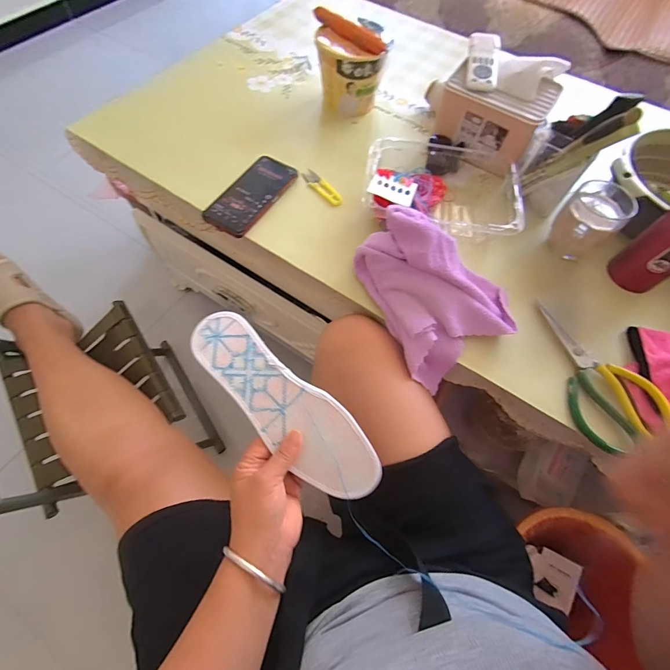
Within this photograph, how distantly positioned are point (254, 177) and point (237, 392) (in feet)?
1.235

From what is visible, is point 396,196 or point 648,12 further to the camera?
point 648,12

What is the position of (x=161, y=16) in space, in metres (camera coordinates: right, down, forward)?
(-0.913, -1.682, 1.846)

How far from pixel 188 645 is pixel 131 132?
2.423ft

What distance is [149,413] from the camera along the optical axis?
579mm

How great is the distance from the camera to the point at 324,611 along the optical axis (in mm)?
338

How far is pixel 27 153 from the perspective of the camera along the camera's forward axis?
5.746ft

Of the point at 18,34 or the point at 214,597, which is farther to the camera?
the point at 18,34

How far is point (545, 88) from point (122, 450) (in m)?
0.844

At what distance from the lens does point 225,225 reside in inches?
20.82

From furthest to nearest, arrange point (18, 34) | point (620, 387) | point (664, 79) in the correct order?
1. point (18, 34)
2. point (664, 79)
3. point (620, 387)

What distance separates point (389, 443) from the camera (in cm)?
41.2

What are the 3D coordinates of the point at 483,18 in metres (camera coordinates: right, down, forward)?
(0.455, -0.968, 1.070)

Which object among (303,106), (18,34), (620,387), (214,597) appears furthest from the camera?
(18,34)

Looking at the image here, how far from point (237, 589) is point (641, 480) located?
0.987 ft

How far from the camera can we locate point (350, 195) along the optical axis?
57.4cm

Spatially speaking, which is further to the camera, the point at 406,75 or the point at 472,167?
the point at 406,75

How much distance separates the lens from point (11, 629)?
37.59 inches

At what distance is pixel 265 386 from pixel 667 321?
1.845ft

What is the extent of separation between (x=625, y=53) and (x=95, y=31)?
7.596ft

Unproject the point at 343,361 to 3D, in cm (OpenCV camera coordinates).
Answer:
(1.2, 3.5, 44.9)

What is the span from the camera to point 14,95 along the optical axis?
1649 mm

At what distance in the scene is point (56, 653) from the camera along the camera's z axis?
40.61 inches
